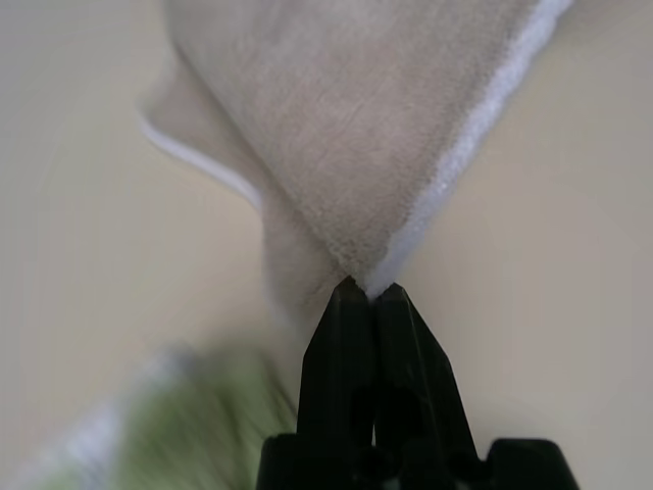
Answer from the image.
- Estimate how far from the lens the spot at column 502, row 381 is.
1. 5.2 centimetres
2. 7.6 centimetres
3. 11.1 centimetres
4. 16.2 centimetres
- 4
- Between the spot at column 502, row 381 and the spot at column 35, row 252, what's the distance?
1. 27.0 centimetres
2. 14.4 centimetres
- 1
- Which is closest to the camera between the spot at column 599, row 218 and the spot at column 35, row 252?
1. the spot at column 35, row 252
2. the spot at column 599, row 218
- 2
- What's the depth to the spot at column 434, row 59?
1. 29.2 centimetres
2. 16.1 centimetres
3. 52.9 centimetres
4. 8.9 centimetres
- 2
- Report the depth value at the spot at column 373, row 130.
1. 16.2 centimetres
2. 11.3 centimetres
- 1
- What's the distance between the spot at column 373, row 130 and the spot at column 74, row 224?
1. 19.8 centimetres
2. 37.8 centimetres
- 1
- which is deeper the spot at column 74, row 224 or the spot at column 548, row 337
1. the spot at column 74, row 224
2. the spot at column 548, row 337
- 1
